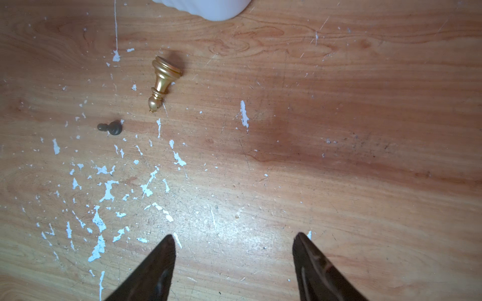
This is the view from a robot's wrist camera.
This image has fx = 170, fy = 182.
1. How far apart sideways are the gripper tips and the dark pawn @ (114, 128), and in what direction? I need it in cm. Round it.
left: 15
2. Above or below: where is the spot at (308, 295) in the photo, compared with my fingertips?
Below
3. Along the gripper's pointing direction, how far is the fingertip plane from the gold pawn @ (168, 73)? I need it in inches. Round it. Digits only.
5
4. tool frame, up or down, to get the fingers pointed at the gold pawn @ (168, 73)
up
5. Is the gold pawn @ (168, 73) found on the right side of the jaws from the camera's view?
No
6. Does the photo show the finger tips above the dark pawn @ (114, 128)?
No
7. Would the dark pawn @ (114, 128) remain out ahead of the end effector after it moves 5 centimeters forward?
Yes
